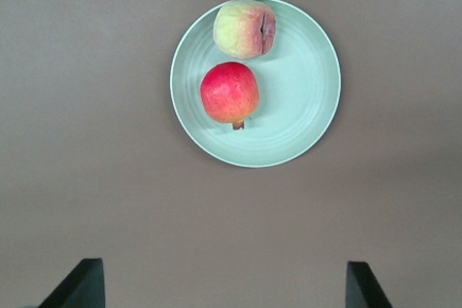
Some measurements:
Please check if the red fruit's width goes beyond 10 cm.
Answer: no
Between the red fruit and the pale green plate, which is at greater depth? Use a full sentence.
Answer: Between the red fruit and the pale green plate, the object deeper in the scene is the pale green plate.
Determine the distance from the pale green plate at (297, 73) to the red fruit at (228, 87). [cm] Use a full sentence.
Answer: A straight line from the pale green plate at (297, 73) to the red fruit at (228, 87) would be 11.9 cm long.
